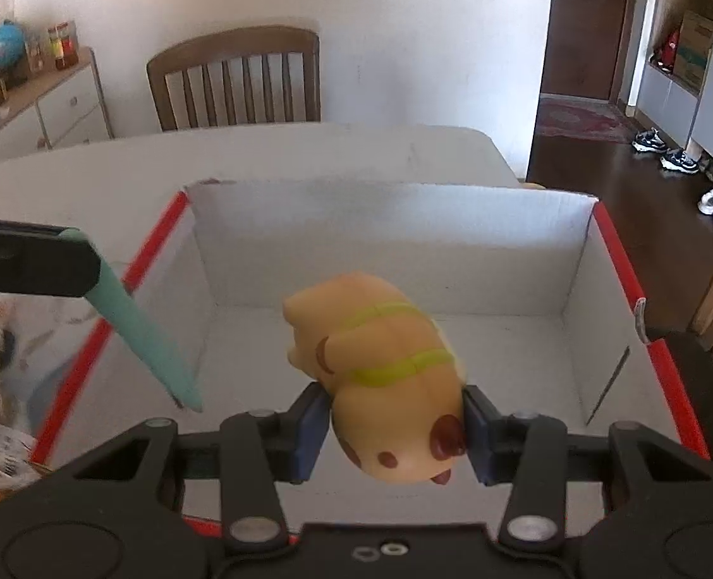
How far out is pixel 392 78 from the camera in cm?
119.6

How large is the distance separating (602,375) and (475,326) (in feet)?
0.361

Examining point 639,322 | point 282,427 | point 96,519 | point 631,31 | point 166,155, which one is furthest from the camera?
point 631,31

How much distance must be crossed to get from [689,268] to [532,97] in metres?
0.972

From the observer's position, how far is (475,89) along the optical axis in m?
1.199

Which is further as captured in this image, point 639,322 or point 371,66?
point 371,66

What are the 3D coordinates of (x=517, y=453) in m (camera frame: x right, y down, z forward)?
(0.036, 0.037, 0.097)

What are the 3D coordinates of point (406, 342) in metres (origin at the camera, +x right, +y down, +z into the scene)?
(0.014, 0.015, 0.131)

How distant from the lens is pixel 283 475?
9.9cm

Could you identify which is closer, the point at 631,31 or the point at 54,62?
the point at 54,62

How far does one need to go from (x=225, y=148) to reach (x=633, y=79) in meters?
2.868

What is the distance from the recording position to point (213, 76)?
3.734 ft

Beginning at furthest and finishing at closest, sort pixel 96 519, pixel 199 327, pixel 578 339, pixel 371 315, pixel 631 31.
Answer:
pixel 631 31, pixel 199 327, pixel 578 339, pixel 371 315, pixel 96 519

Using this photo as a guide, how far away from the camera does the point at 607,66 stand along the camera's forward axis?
2.523m

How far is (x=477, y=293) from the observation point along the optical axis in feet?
1.105

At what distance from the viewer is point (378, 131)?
1.966 ft

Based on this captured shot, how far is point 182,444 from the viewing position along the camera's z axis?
8.9 cm

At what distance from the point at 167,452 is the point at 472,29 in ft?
4.198

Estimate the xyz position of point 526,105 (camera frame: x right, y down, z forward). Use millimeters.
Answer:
(480, -531, 1218)

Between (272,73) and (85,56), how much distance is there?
0.600 meters

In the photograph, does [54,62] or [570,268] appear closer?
[570,268]

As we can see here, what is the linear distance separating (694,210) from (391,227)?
2.174m

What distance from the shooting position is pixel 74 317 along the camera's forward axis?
37.3 cm
